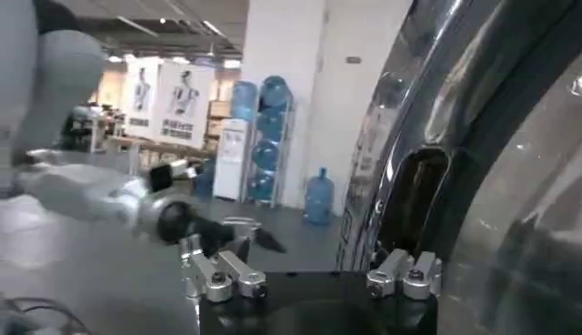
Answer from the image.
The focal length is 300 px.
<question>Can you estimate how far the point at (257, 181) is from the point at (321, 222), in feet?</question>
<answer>2.8 feet</answer>
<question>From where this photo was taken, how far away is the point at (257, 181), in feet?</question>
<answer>11.1 feet</answer>
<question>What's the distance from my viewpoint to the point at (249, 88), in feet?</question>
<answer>11.4 feet</answer>
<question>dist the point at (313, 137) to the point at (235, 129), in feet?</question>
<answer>3.0 feet</answer>
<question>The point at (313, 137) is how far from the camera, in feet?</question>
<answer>11.6 feet</answer>
